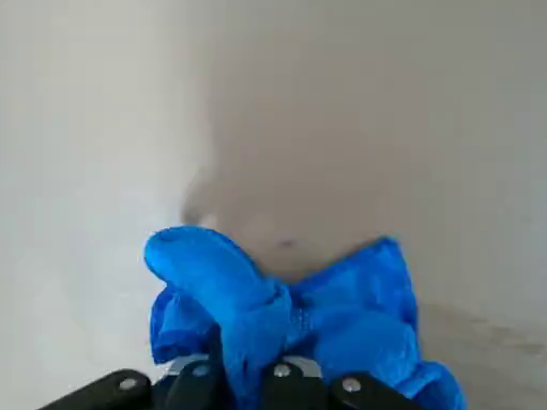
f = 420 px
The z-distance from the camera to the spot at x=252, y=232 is 18.1 cm.
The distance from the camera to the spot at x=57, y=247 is 19.1 cm.
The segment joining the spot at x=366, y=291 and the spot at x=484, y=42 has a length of 10.5 cm.
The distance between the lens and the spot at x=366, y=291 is 16.4 cm.
